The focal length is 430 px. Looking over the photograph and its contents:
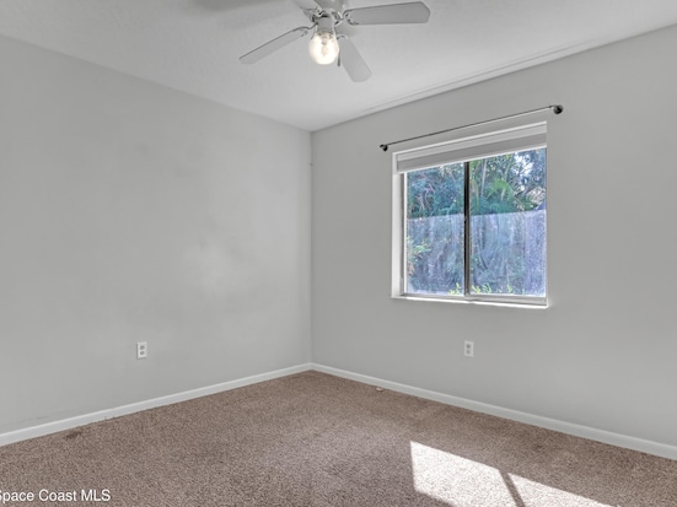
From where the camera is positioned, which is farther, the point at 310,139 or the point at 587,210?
the point at 310,139

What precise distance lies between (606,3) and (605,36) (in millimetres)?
358

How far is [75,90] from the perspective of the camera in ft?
9.03

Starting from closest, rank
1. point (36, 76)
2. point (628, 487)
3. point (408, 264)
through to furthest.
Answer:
point (628, 487) → point (36, 76) → point (408, 264)

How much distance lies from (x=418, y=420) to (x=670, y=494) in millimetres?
1344

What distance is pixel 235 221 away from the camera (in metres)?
3.65

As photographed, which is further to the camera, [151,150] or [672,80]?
[151,150]

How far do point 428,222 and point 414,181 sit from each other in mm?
388

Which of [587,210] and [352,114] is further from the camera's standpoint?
[352,114]

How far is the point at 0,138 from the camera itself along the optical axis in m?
2.48

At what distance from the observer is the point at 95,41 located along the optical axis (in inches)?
99.6

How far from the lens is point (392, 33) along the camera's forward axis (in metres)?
2.46

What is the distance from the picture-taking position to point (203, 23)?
92.2 inches

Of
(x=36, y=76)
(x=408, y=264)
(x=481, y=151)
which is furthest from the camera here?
(x=408, y=264)

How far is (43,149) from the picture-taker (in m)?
2.62

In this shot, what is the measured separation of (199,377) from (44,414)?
1041 mm

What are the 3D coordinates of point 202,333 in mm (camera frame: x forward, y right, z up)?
(3394, -1081, -633)

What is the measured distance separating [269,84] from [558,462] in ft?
9.83

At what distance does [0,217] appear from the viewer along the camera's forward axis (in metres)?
2.47

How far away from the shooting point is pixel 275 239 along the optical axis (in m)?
3.97

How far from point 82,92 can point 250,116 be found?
1.33 m

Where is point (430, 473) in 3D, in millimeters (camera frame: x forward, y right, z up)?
(2149, 462, -1104)

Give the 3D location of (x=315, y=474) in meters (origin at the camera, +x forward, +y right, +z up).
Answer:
(2.12, -0.12, -1.10)
